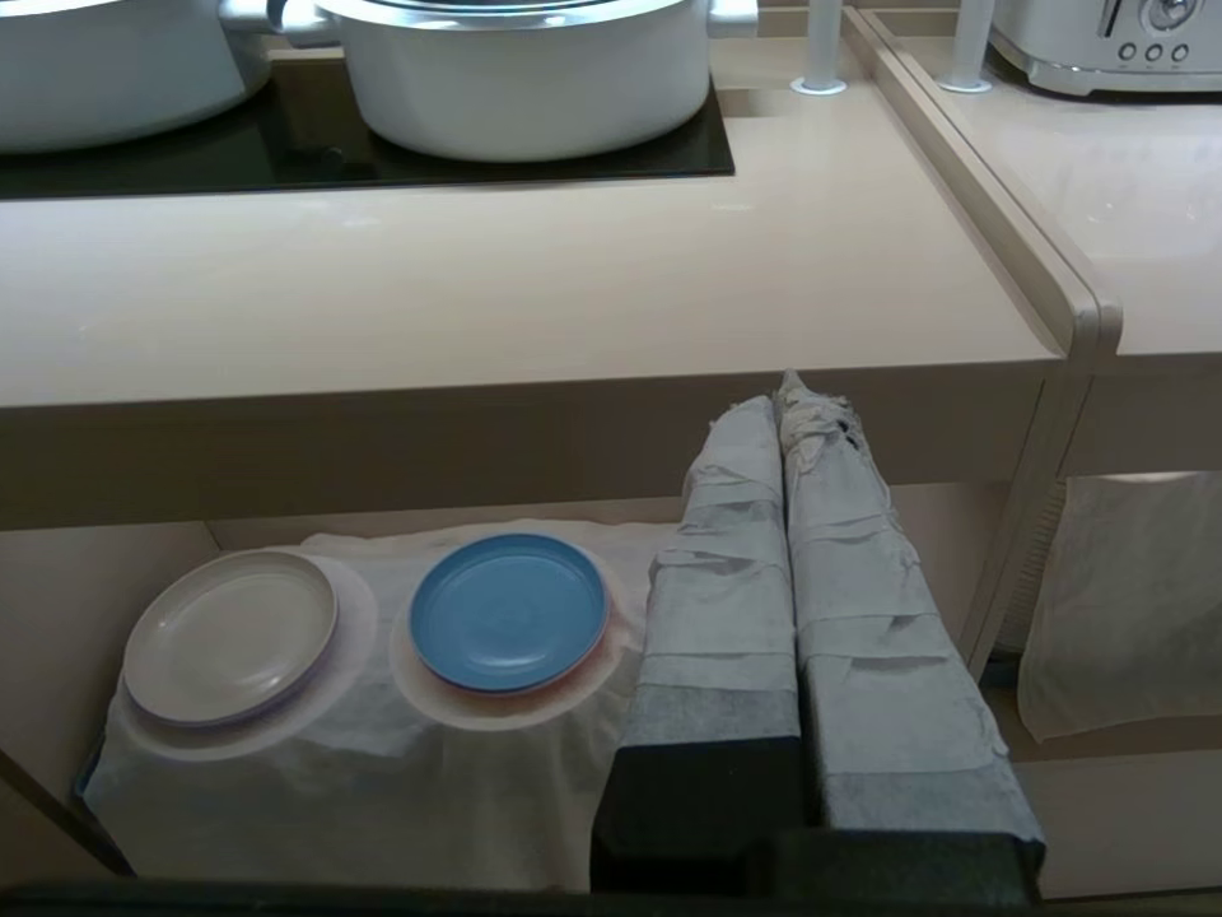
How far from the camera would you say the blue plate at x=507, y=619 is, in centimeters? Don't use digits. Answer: eighty-four centimetres
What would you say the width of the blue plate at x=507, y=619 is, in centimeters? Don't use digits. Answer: twenty centimetres
